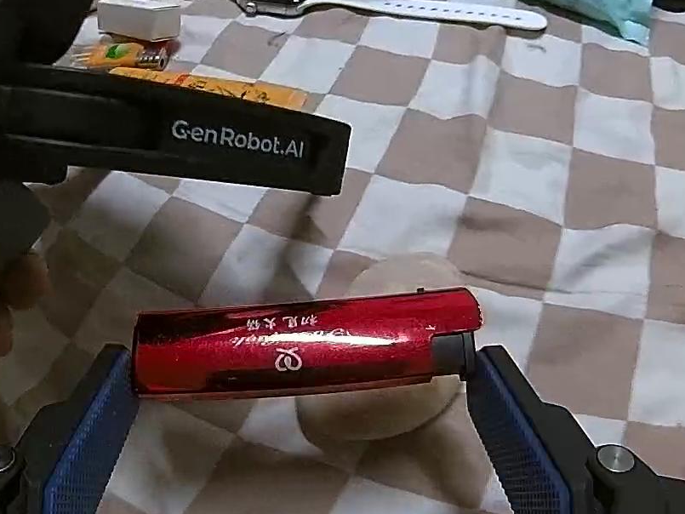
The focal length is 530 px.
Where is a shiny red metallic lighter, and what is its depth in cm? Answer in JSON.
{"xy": [393, 338], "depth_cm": 11.0}
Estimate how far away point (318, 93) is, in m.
0.244
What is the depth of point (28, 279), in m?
0.130
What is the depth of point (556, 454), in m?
0.073
